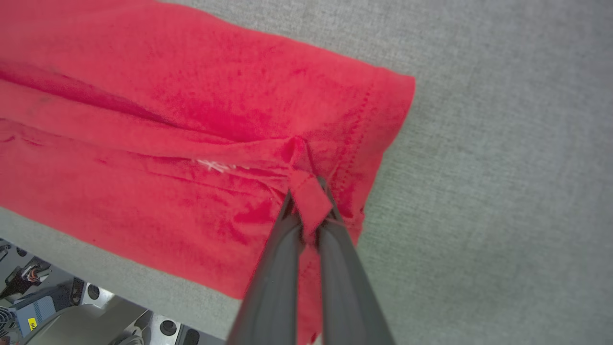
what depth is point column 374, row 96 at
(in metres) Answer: Around 0.100 metres.
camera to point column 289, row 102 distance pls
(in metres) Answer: Roughly 0.106 metres from the viewpoint.
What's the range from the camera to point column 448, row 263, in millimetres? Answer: Approximately 120 millimetres.
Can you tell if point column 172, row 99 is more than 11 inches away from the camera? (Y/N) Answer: N.
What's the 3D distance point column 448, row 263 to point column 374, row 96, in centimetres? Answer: Approximately 9.4 centimetres.
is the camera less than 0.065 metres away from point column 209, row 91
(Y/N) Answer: N.
